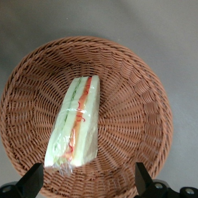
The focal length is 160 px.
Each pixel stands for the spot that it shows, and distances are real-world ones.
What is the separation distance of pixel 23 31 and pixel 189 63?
12.43 inches

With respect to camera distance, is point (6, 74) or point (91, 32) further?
point (6, 74)

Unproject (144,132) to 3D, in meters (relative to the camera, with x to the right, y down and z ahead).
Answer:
(0.084, 0.063, 0.291)

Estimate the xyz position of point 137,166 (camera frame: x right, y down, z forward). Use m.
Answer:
(0.033, 0.058, 0.134)

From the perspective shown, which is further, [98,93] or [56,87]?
[56,87]

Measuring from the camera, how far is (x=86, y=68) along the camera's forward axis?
29.5cm

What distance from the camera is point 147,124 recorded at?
0.281 m

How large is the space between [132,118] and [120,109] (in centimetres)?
2.8

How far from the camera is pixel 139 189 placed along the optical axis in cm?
12.5

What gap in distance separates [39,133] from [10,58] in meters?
0.159

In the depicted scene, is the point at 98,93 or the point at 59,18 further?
the point at 59,18

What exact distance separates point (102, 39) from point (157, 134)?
0.174m

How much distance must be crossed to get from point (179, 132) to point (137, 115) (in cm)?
8.9

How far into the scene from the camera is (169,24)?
10.72 inches

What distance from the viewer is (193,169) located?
293 mm

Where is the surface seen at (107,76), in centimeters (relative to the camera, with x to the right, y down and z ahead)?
(1.6, -4.0, 28.7)

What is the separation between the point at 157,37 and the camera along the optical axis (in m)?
0.278

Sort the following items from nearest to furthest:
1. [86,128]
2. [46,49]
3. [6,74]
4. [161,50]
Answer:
[86,128], [46,49], [161,50], [6,74]

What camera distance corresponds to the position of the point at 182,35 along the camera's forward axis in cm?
27.0

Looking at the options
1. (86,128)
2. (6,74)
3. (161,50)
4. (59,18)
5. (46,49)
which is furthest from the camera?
(6,74)

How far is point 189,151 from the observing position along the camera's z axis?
29.1 cm

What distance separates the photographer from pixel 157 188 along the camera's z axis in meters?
0.099

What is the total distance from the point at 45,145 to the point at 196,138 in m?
0.292
